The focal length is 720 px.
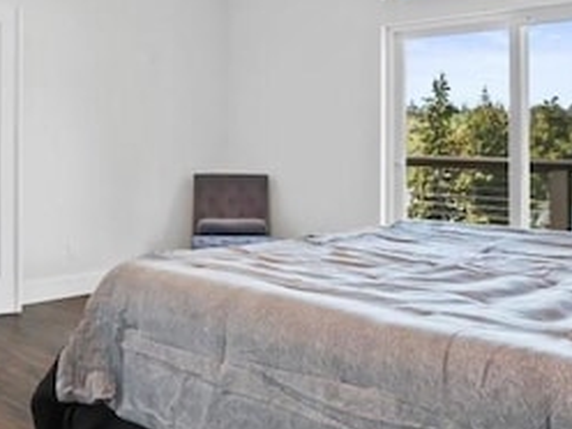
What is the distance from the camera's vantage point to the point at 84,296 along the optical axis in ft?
17.2

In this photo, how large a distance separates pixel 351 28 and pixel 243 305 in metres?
4.11

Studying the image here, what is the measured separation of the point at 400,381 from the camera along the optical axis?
4.74ft

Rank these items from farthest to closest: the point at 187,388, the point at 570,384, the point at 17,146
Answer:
the point at 17,146
the point at 187,388
the point at 570,384

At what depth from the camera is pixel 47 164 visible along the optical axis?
195 inches

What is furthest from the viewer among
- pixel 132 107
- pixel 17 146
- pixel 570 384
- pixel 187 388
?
pixel 132 107

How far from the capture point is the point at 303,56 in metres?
5.73

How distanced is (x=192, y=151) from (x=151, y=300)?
426 cm

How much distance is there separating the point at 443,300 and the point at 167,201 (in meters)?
4.29

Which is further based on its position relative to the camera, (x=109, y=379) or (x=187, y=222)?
(x=187, y=222)

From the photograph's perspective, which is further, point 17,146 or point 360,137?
point 360,137

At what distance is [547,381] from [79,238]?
4.38 m

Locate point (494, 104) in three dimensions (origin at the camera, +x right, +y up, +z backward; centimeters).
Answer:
(130, 73, -506)

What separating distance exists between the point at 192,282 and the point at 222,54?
4.62 meters

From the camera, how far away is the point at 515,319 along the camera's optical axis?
1.62m

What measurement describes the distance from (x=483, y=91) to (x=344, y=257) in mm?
3111

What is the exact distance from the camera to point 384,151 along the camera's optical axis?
542 centimetres

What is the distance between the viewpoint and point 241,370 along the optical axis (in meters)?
1.66

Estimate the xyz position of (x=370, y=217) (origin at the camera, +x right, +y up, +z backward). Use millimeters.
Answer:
(562, -7, -5477)

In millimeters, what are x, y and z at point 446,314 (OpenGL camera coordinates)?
(309, -197, -1618)

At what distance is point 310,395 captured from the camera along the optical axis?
1555 millimetres

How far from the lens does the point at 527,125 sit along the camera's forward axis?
491cm
